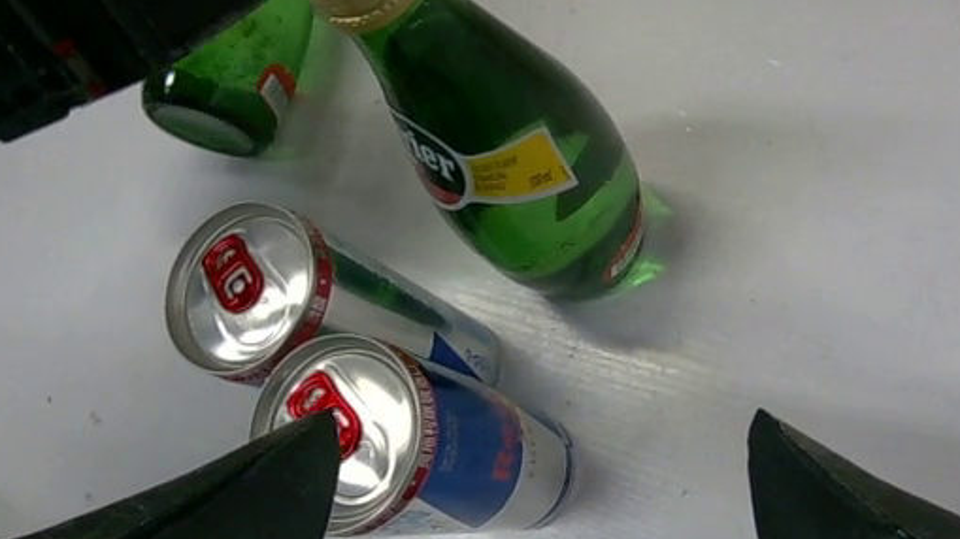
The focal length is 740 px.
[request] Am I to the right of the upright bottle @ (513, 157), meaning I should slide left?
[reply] Yes
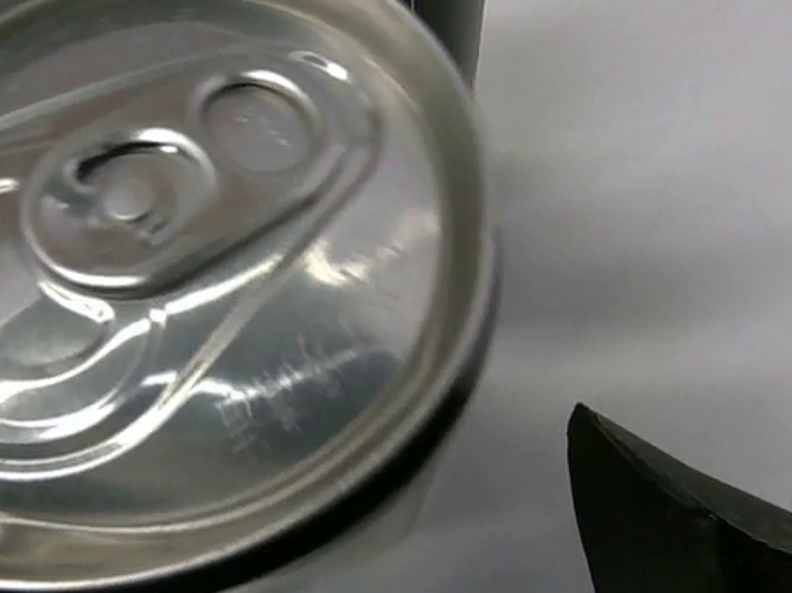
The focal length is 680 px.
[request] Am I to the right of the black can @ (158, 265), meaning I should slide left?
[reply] Yes
